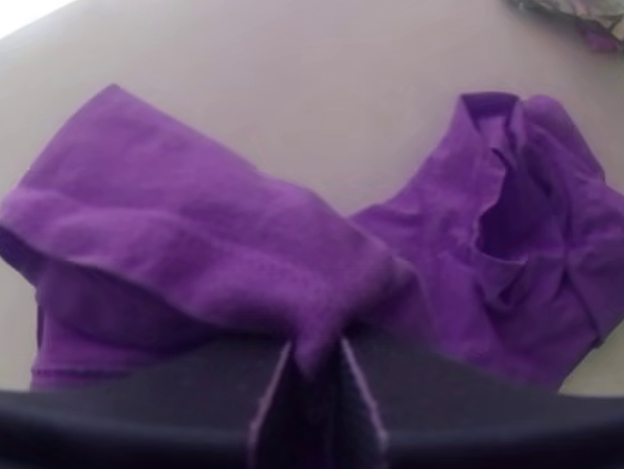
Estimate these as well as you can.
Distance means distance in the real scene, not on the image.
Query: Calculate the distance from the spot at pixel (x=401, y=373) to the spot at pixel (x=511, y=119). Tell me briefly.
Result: My estimate is 29.3 cm.
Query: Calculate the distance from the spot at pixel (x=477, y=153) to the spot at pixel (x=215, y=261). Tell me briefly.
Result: My estimate is 25.5 cm.
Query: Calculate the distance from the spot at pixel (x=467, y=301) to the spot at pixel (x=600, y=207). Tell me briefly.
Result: My estimate is 12.2 cm.
